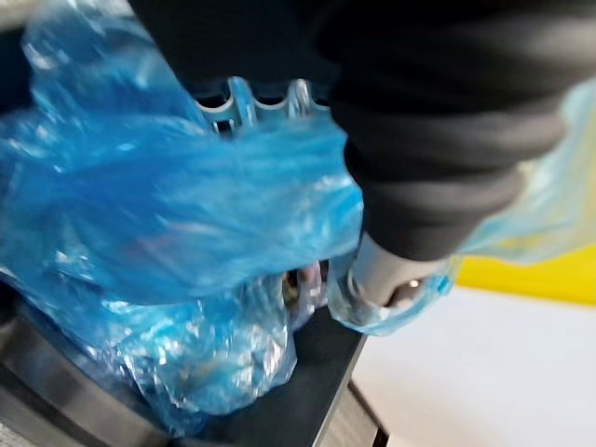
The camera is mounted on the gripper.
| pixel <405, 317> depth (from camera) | 13.6 centimeters |
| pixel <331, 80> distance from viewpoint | 6.0 centimeters |
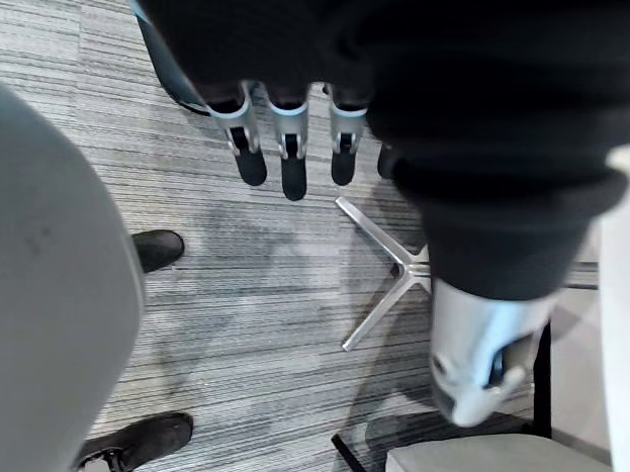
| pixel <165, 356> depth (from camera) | 52.4 centimeters |
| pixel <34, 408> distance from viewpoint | 13.6 centimeters |
